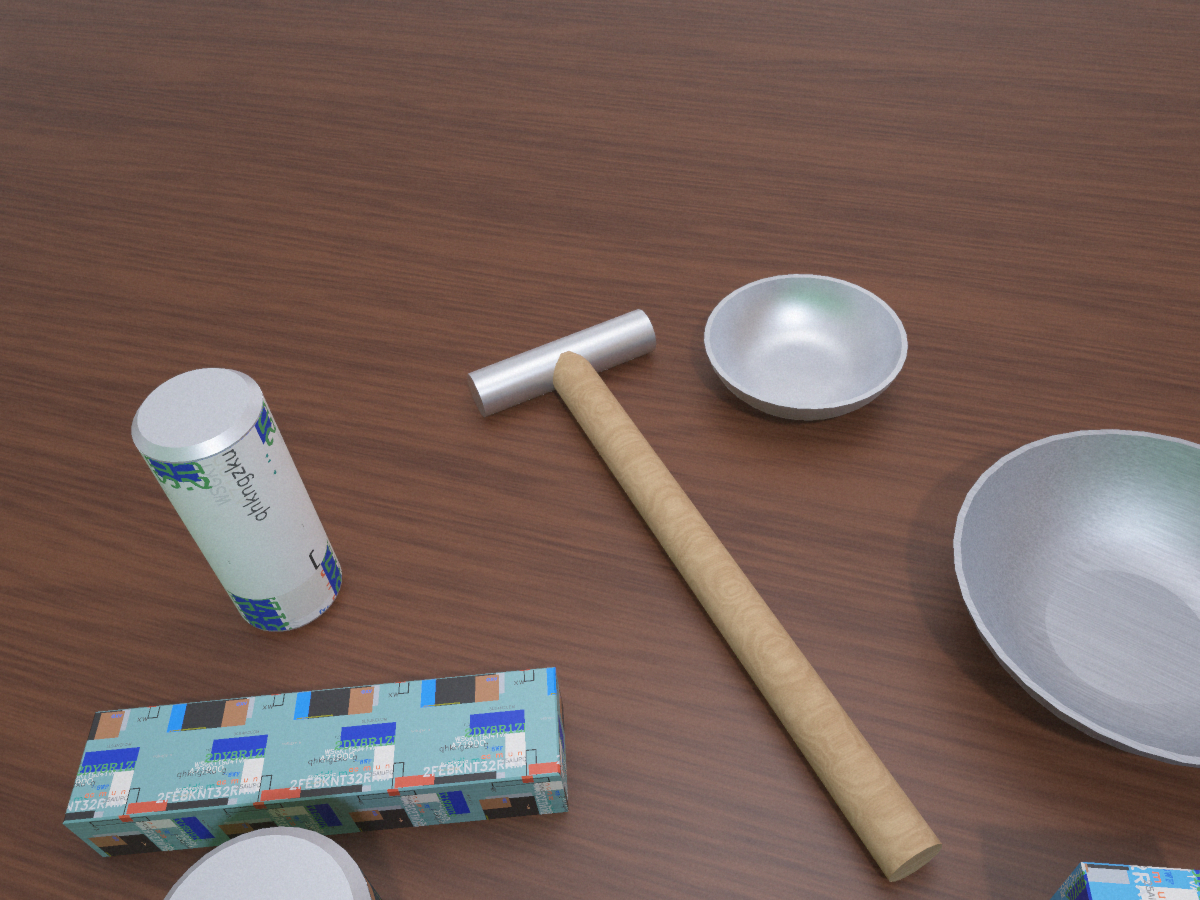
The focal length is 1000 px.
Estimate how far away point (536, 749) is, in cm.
39.9
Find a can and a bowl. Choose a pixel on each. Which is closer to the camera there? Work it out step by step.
Can: pixel (239, 495), depth ≈ 41.2 cm
Bowl: pixel (805, 345), depth ≈ 59.3 cm
Comparison: 41.2 < 59.3
Answer: can
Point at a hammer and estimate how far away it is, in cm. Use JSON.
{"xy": [716, 581], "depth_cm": 46.2}
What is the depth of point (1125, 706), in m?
0.43
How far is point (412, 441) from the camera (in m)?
0.57
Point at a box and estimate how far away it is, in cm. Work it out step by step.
Position in the image: (322, 762)
Edge pixels: (74, 786), (564, 739)
Size in pixels = sqrt((564 - 74)^2 + (786 - 739)^2) = 492 px
True size ≈ 19.8 cm
Depth = focal length * true size / size in pixels = 1000 * 19.8 / 492 = 40.2 cm
